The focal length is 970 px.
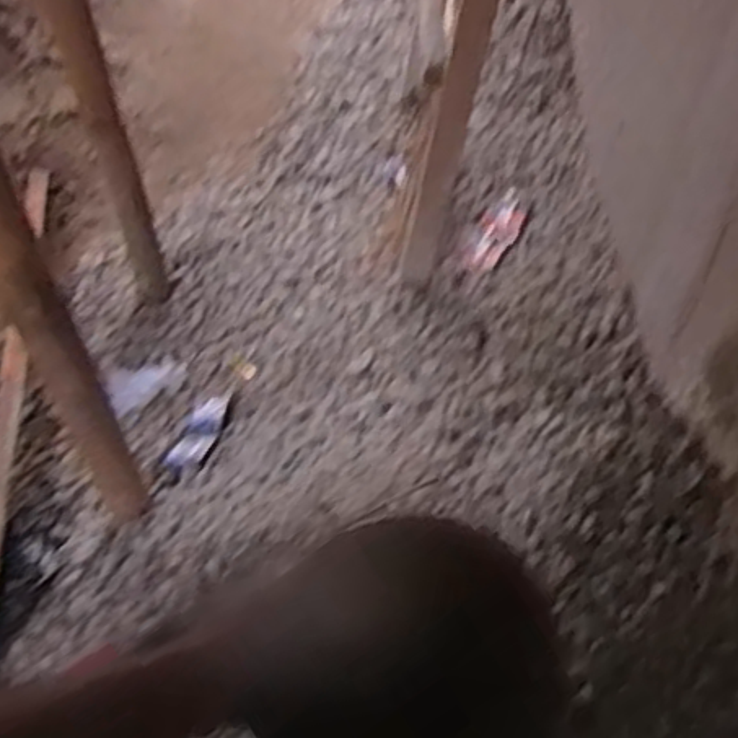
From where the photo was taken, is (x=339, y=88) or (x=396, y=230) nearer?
(x=396, y=230)

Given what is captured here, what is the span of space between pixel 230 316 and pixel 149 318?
18.1 cm

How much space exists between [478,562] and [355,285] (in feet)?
4.897

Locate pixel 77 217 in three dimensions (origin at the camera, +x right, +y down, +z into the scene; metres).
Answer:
(-0.691, -0.359, 2.297)

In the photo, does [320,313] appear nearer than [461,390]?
No

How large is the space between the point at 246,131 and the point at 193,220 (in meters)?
0.353

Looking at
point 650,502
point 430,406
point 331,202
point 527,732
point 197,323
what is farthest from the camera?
point 331,202

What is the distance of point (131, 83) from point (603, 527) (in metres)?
1.744

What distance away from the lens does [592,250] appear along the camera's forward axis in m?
2.147

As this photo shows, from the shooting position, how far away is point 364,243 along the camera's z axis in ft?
7.467

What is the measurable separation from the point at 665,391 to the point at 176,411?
95.3cm

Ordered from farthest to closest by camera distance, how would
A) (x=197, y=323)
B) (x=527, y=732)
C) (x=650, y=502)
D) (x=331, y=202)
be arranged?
1. (x=331, y=202)
2. (x=197, y=323)
3. (x=650, y=502)
4. (x=527, y=732)

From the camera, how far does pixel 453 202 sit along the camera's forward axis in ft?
7.680

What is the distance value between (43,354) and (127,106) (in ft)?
2.459

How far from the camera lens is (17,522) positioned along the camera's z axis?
1764mm

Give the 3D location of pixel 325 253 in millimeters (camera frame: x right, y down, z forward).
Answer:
(-103, -271, 2271)

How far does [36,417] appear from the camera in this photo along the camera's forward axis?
6.572ft

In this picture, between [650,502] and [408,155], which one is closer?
[650,502]

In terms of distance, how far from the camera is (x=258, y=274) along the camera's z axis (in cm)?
222.7

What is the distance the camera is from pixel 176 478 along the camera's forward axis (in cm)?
177.1

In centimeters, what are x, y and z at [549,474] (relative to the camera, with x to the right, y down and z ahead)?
(29.6, 17.3, 157.5)

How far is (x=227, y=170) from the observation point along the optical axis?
2481 mm

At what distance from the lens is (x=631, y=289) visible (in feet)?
6.680
